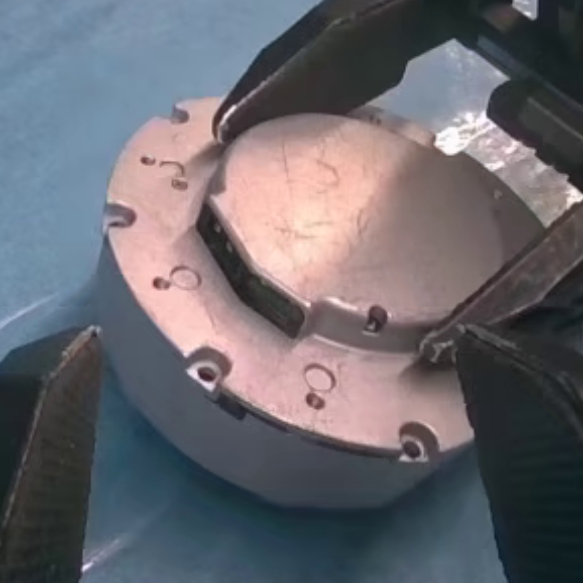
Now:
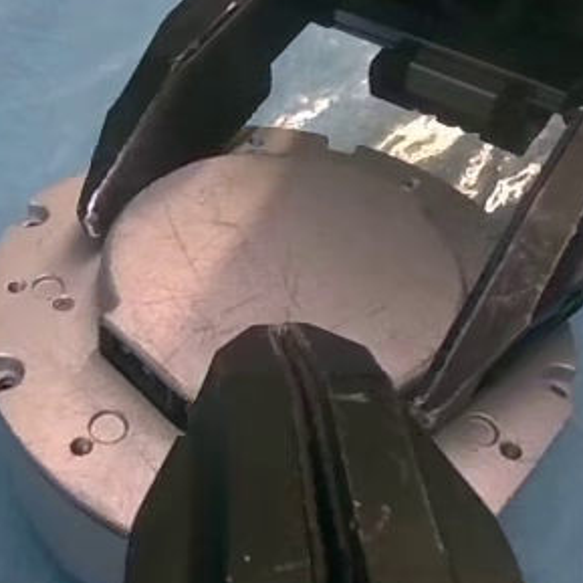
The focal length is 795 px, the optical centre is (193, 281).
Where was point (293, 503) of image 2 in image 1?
on the gripper
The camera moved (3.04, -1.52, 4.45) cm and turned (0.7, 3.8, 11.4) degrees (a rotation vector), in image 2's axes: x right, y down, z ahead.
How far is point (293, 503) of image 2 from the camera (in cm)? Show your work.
In image 1: it moves with the camera, so can't triangulate
Depth by eye ≈ 6.5 cm
